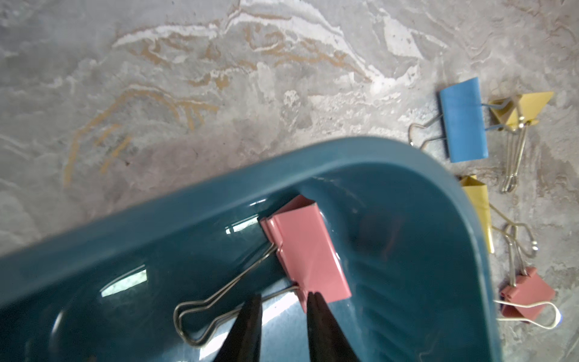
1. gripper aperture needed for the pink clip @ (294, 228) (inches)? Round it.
The physical width of the pink clip @ (294, 228) comes out to 1 inch.
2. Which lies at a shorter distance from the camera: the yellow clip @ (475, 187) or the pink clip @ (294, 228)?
Comparing how far the yellow clip @ (475, 187) and the pink clip @ (294, 228) are from the camera, the nearer is the pink clip.
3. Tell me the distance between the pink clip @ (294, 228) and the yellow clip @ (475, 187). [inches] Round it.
The distance separating the pink clip @ (294, 228) and the yellow clip @ (475, 187) is roughly 6 inches.
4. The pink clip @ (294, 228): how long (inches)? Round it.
Lengthwise, the pink clip @ (294, 228) comes in at around 2 inches.
